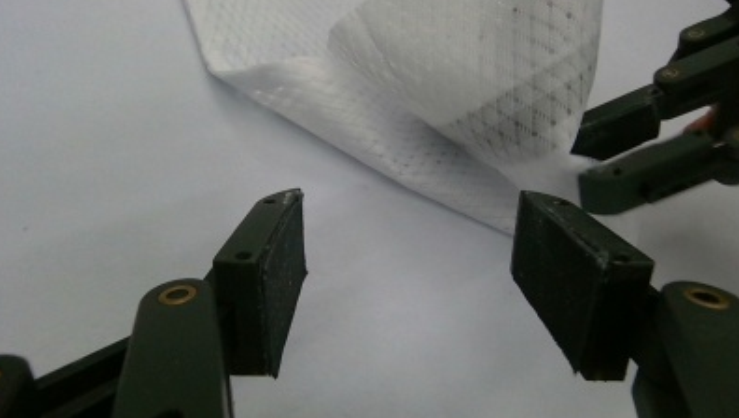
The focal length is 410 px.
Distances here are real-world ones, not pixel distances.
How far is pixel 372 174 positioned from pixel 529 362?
106mm

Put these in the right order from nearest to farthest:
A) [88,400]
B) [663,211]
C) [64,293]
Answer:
1. [88,400]
2. [64,293]
3. [663,211]

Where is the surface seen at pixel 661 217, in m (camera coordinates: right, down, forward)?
(0.176, 0.005, 0.242)

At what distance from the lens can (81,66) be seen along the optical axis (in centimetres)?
16.9

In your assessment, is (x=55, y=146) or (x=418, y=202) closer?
(x=55, y=146)

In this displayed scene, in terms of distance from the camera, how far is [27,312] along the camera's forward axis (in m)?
0.12

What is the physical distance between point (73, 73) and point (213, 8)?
77mm

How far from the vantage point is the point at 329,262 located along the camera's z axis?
0.529ft

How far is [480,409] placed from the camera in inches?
5.94

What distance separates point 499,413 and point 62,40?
0.23 metres

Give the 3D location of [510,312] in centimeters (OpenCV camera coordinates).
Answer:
(6.2, 4.5, 17.6)

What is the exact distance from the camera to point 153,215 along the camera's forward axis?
5.85 inches

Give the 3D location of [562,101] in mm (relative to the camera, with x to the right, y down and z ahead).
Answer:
(68, -38, 143)

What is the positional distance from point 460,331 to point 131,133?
155mm

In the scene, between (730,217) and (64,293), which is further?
(730,217)

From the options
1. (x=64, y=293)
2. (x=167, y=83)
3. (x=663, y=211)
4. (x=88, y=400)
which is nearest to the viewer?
(x=88, y=400)

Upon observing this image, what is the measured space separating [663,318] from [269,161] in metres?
0.15

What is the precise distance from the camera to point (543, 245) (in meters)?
0.09

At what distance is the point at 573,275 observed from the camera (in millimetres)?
78

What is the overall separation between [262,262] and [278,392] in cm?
7.9

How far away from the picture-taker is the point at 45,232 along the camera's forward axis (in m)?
0.14

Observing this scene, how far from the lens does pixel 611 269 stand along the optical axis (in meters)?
0.07
